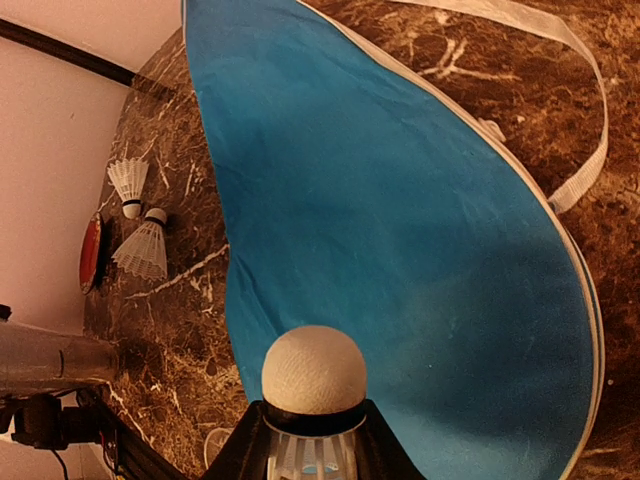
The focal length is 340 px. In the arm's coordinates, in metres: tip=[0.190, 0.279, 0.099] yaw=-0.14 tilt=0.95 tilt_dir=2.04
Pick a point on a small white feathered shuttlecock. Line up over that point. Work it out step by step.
Small white feathered shuttlecock: at (141, 255)
Going straight down, the gripper lands at: (412, 382)
Offset right in the picture ≈ -0.270 m
Offset up in the picture ≈ 0.101 m
Picture right, in the arm's axes = (cos(yaw), sin(yaw)) = (cos(-0.14), sin(-0.14)) = (0.990, -0.140)
Picture up, in the arm's axes = (-sin(yaw), cos(yaw)) = (0.140, 0.990)
Move = offset right · picture right + offset up · picture up = -0.270 · (0.990, -0.140) + 0.101 · (0.140, 0.990) = (-0.253, 0.138) m
New position = tip + move = (0.190, 0.279) + (-0.253, 0.138) = (-0.063, 0.417) m
Distance to move = √((-0.253)² + 0.138²) = 0.288 m
Already lined up (within 0.02 m)? 0.288 ≥ 0.02, so no
